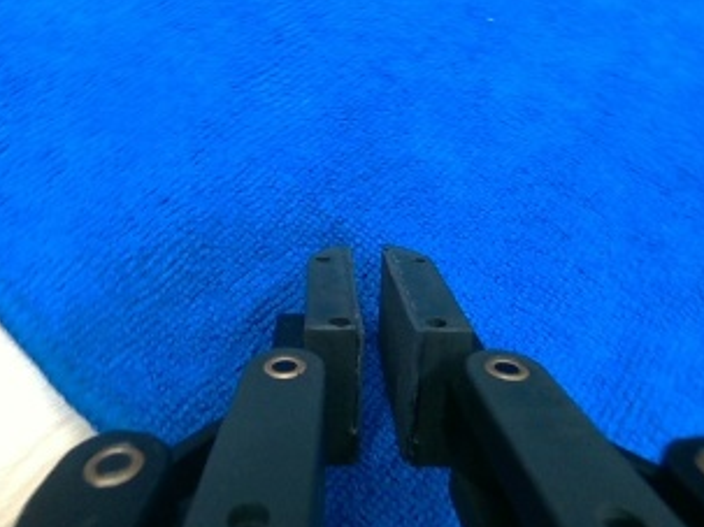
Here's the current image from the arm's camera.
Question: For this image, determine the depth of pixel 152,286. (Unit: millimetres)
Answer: 121

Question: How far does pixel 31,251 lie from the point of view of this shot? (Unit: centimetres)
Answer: 12

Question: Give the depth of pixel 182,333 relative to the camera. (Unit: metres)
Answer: 0.12

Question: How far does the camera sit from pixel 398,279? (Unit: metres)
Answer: 0.10

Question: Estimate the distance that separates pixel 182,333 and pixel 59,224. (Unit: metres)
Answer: 0.04

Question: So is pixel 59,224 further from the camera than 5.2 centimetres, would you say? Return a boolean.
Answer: true

